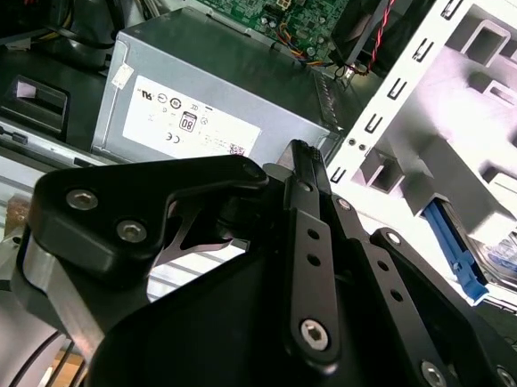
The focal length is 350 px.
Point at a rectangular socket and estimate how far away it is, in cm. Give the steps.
Location: (477, 38)
Opposite edges: (468, 57), (490, 21)
Span in the image = √((490 − 468)² + (57 − 21)²) = 42 px
True span ≈ 3.7 cm
Distance from the camera = focal length × true span / span in the image = 350 × 3.7 / 42 = 30.8 cm
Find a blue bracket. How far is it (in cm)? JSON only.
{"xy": [459, 259], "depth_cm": 31.0}
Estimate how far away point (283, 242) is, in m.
0.09
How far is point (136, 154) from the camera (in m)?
0.23
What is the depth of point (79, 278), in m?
0.07
